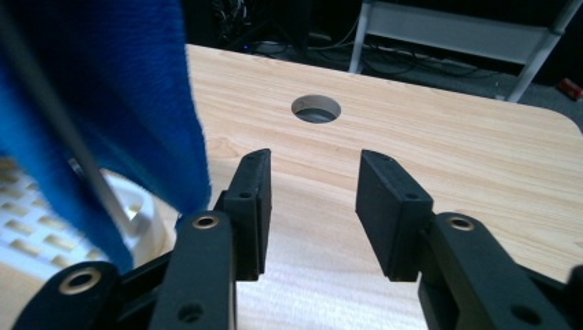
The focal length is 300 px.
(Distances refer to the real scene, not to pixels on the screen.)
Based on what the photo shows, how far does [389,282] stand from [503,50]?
1500 millimetres

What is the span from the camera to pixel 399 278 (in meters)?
0.082

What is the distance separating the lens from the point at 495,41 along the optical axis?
126.4cm

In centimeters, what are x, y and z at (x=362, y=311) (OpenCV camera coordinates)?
(3.9, 8.1, 16.4)

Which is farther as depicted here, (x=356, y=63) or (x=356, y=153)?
(x=356, y=63)

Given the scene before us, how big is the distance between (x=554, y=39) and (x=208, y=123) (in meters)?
1.447

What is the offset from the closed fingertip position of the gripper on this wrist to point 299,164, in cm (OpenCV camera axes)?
(-0.2, -0.7, 13.2)

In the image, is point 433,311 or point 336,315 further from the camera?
point 336,315

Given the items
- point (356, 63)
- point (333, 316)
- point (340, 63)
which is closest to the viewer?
point (333, 316)

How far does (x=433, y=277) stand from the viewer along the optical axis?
0.231 ft

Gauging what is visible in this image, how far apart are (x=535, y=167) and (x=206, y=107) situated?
29.9cm

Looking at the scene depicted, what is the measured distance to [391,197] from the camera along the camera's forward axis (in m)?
0.080

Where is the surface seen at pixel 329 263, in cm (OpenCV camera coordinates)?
(2.4, 6.1, 18.4)

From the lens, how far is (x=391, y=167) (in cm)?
9.3

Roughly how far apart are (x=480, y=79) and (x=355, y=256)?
5.993 feet

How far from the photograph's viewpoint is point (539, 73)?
5.220 feet

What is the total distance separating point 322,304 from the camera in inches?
6.55

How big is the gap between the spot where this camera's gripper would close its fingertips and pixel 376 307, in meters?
0.098

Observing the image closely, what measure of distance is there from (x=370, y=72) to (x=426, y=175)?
154.1 cm

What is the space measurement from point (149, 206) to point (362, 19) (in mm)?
1417

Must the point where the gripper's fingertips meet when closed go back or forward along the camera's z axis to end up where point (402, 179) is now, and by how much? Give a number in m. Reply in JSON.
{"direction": "back", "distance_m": 0.027}

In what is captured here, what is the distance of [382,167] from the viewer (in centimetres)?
9.3

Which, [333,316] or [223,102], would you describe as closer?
[333,316]

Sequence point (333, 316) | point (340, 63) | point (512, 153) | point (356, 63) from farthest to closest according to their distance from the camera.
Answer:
point (340, 63) → point (356, 63) → point (512, 153) → point (333, 316)

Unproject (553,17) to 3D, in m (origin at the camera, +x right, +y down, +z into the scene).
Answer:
(1.251, -0.704, 1.419)

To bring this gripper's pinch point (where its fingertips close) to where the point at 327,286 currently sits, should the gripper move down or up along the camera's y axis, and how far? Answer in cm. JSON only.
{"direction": "down", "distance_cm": 6.5}

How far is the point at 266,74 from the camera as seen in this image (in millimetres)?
345
